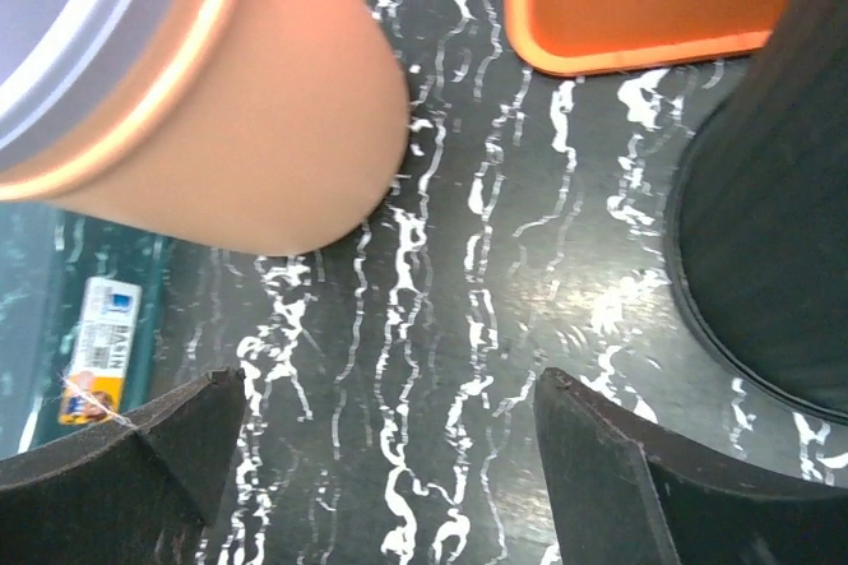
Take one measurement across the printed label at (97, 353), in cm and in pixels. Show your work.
Actual size ~ 4.5 cm
Opposite edges: (74, 349), (127, 360)
Size in the image = sqrt((127 - 74)**2 + (360 - 349)**2) = 54 px
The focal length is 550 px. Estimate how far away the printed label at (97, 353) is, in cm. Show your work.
Depth = focal length * actual size / size in the image = 550 * 4.5 / 54 = 45.8 cm
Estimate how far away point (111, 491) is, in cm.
8.3
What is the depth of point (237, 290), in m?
0.478
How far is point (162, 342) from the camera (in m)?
0.501
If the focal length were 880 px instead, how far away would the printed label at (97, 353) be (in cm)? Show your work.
Depth = focal length * actual size / size in the image = 880 * 4.5 / 54 = 73.3 cm
